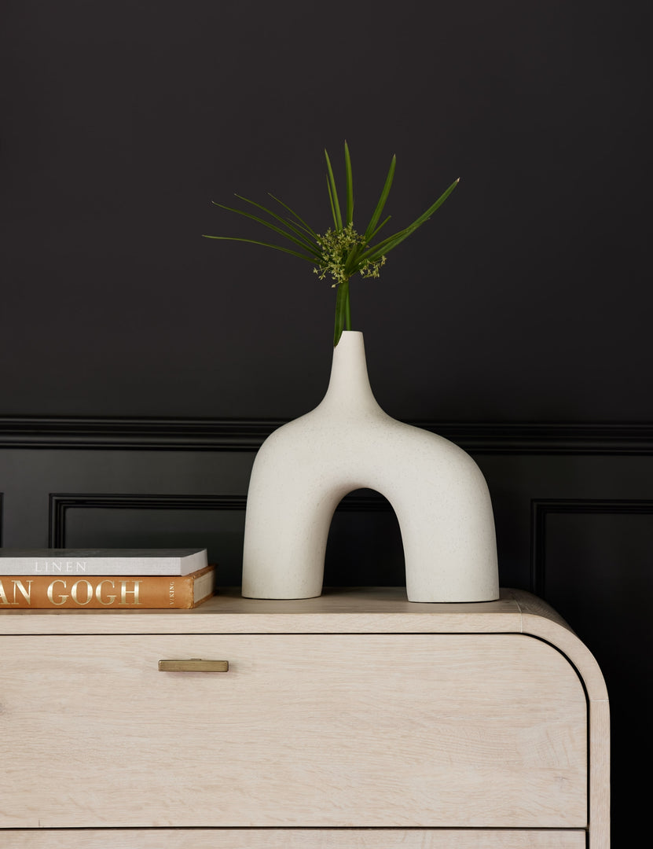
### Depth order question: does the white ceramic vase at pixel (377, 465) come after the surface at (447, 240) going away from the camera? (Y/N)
N.

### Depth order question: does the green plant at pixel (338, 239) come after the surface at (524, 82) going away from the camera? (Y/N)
N.

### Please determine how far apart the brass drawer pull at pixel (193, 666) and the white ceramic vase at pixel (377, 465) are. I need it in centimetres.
Roughly 31.1 centimetres.

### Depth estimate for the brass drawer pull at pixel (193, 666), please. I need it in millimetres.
Roughly 1259 millimetres.

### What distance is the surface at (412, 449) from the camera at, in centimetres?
Roughly 136.6 centimetres.

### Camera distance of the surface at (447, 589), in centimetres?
Roughly 135.9 centimetres.

